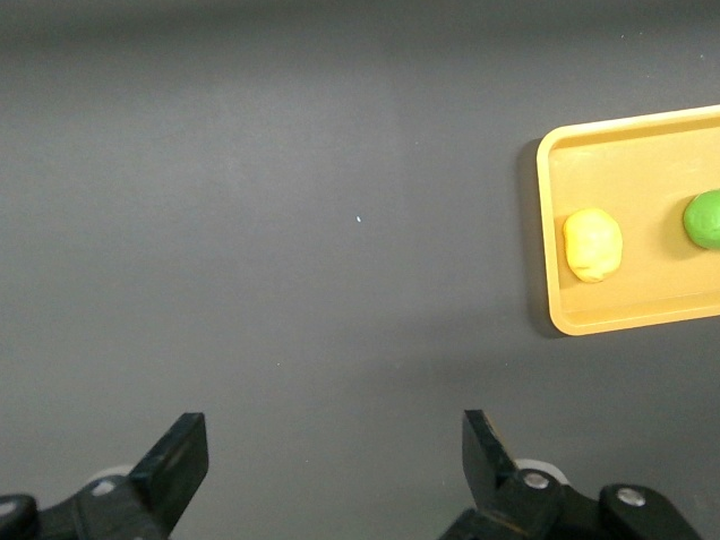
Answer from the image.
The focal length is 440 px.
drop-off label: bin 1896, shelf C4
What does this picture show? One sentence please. A yellow tray holding a yellow lumpy item and a green rounded item sits on a plain grey surface, with two black gripper fingers at the bottom of the frame.
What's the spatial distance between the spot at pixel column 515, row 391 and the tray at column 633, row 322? 175 mm
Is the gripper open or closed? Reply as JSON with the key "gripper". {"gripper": "open"}
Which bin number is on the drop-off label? The drop-off label says bin 1896.
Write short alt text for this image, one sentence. Robot gripper over a grey surface with a yellow tray at the right edge.
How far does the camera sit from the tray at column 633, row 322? 559 mm
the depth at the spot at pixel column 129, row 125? 550 mm
